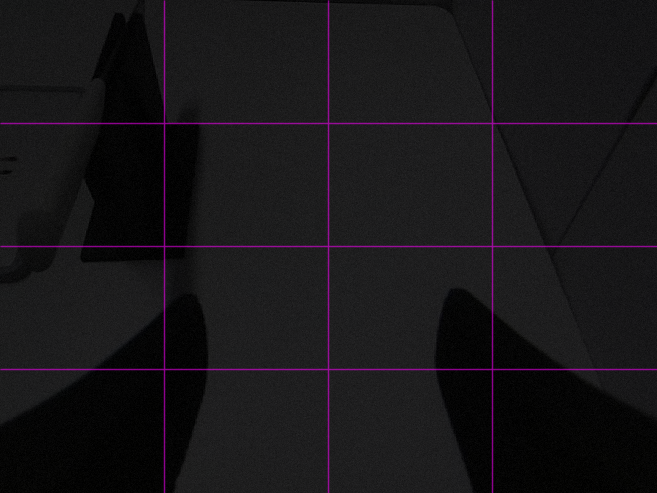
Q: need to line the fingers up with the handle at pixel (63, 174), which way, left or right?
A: Left
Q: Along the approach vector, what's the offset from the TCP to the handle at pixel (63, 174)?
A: ~15.1 centimetres
